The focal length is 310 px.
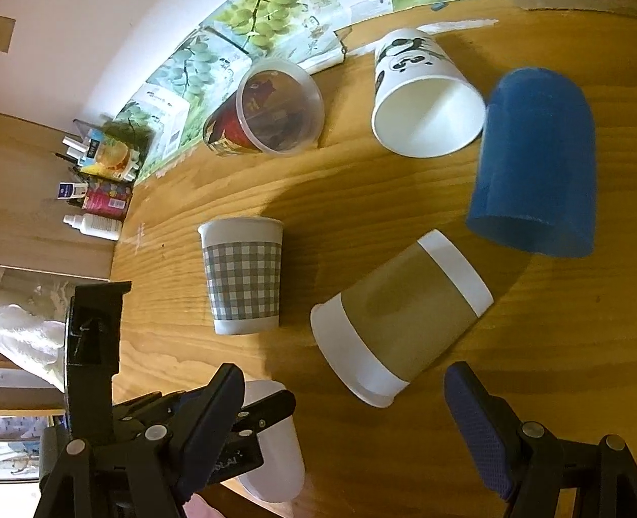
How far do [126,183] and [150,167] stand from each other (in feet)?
0.307

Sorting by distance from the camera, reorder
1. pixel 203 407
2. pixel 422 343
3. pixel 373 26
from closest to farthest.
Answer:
pixel 203 407 → pixel 422 343 → pixel 373 26

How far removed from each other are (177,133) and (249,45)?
19.9 cm

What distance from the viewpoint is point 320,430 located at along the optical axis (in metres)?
0.220

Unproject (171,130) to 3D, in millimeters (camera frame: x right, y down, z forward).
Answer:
(-265, -230, 485)

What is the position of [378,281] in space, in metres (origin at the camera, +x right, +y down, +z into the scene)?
(0.030, 0.011, 0.155)

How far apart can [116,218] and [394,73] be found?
0.605 m

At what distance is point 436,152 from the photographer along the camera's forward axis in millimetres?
201

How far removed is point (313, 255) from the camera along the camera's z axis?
25.1cm

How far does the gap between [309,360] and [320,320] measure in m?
0.089

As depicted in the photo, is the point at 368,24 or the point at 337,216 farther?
the point at 368,24

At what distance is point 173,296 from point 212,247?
0.195m

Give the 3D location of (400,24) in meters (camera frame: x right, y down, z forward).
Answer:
(0.074, -0.238, 0.244)

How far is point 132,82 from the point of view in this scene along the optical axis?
15.17 inches

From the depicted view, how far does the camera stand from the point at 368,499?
0.611ft

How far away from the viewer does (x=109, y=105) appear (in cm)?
43.2

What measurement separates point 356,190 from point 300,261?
72 mm

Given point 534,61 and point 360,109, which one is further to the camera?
point 360,109

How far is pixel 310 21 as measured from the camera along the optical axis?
0.309m

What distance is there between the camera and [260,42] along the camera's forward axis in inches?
13.64

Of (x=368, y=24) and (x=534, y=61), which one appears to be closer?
(x=534, y=61)

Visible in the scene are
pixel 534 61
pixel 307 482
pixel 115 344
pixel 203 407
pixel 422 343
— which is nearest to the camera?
pixel 203 407

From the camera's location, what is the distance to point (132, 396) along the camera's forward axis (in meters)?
0.439
